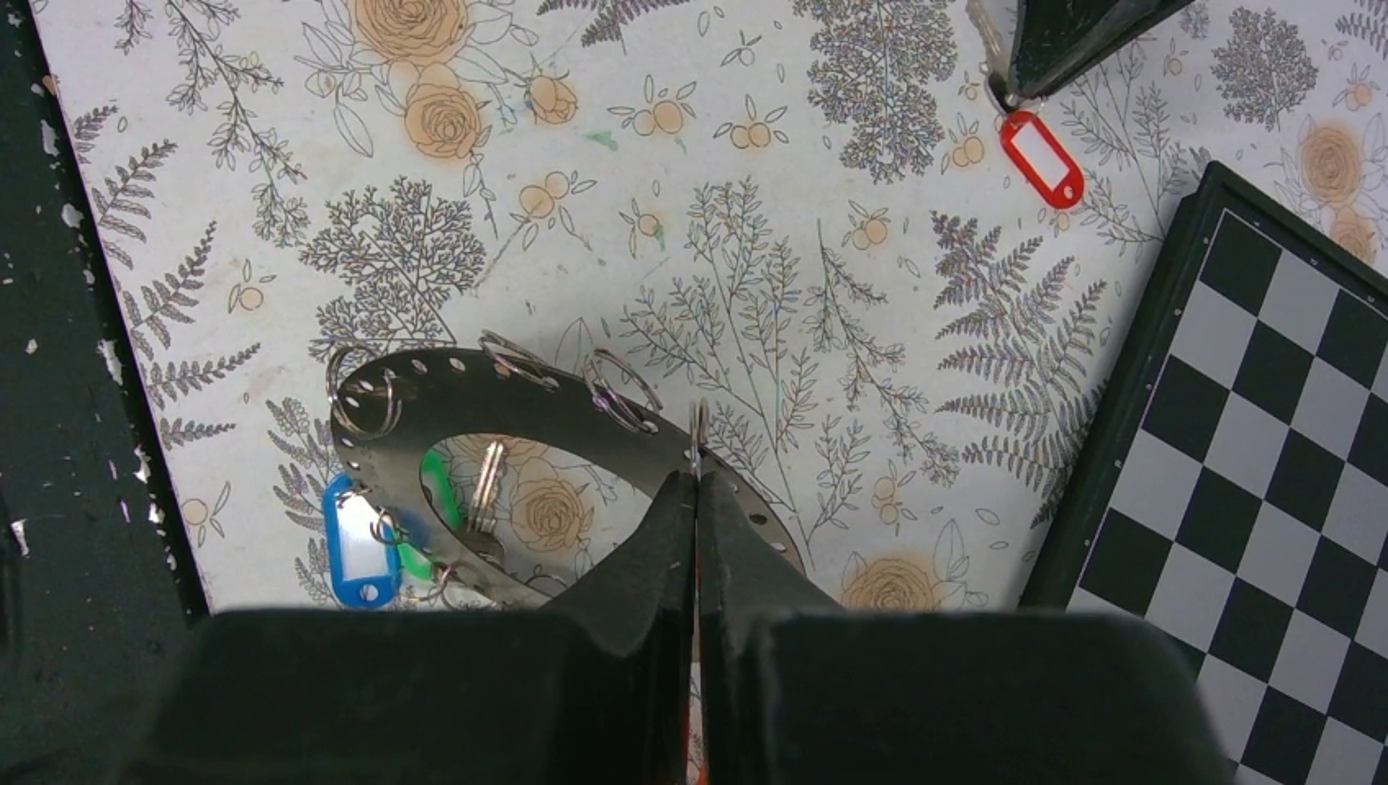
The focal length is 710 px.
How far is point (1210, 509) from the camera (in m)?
0.30
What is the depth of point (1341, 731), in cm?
31.2
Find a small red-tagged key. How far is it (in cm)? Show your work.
Location: (1048, 167)
Edge pixels: (1007, 116), (1076, 201)
Size in the image = √((1076 − 1007)² + (201 − 116)²) = 109 px
Actual size ≈ 4.9 cm
Distance from the camera = focal length × actual size / size in the image = 710 × 4.9 / 109 = 31.9 cm
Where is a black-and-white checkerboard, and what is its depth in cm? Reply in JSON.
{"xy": [1236, 551], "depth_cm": 30.2}
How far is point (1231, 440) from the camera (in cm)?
30.3
